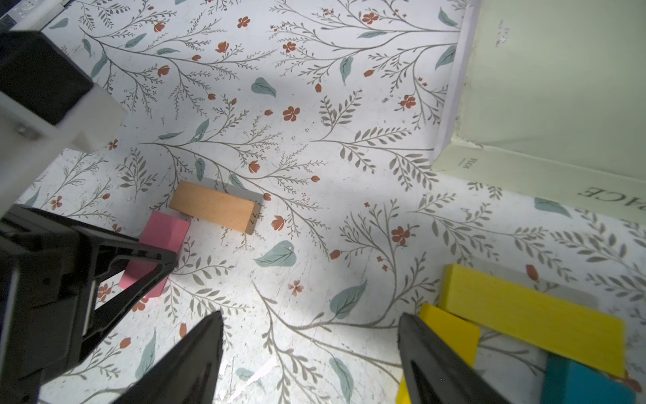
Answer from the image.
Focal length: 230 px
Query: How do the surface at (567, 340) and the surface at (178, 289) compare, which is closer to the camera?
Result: The surface at (567, 340)
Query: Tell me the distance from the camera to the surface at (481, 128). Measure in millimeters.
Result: Approx. 145 millimeters
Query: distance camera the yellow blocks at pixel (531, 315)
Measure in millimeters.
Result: Approx. 134 millimeters
